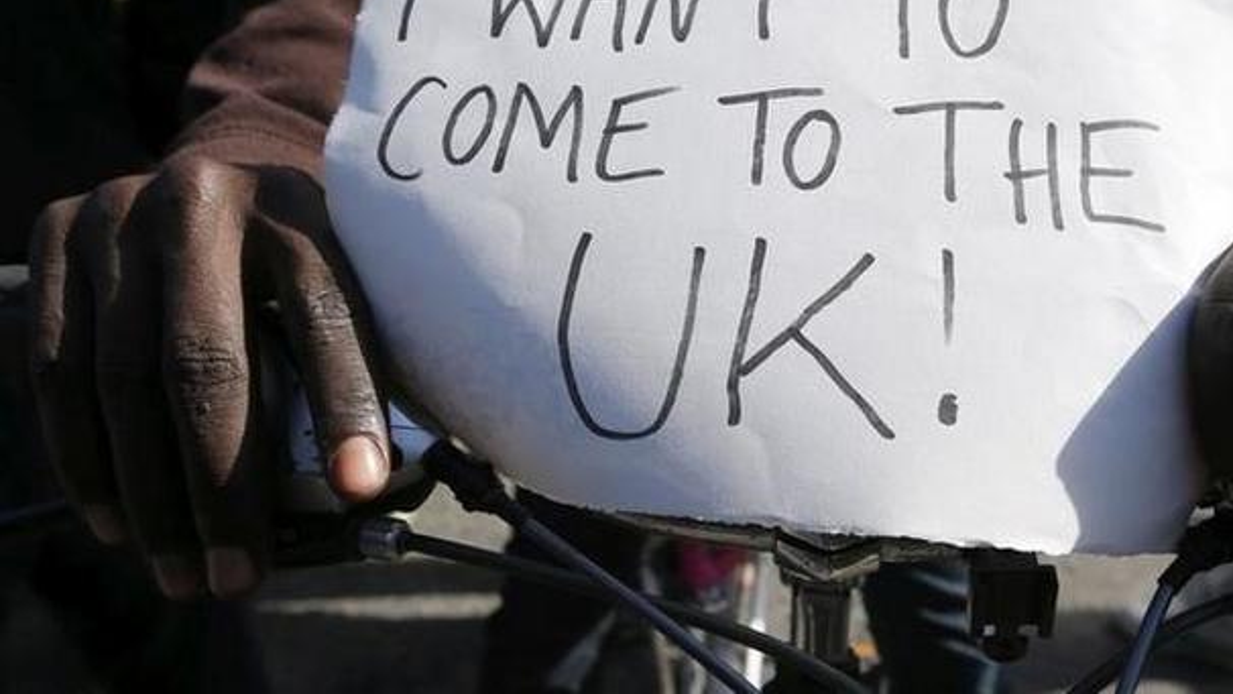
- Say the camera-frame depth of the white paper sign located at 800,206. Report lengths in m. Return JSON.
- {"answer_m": 0.641}
